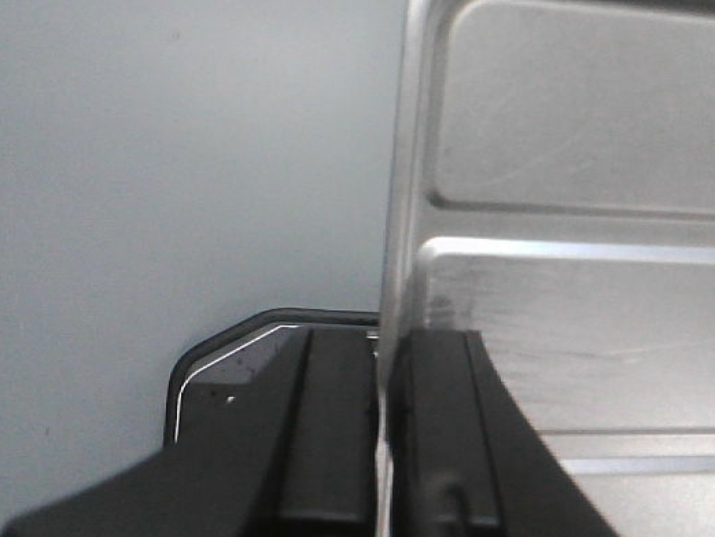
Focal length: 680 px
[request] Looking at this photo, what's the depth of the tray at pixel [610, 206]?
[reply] 147mm
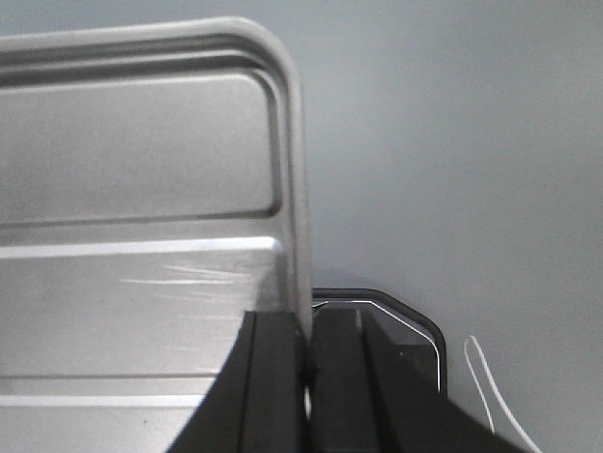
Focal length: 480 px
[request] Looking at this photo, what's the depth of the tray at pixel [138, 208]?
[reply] 144mm
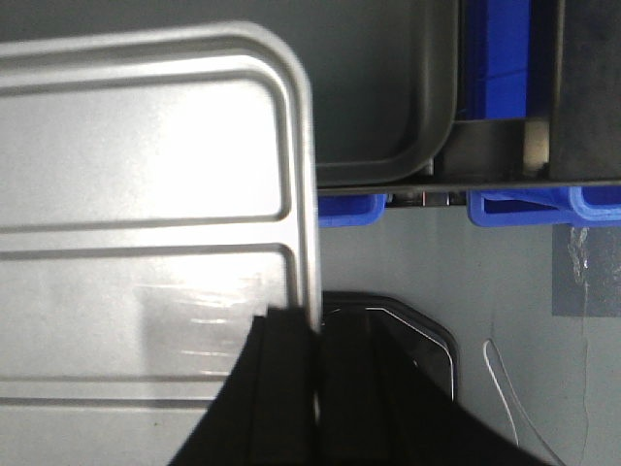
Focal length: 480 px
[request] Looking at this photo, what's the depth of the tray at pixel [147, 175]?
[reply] 131mm
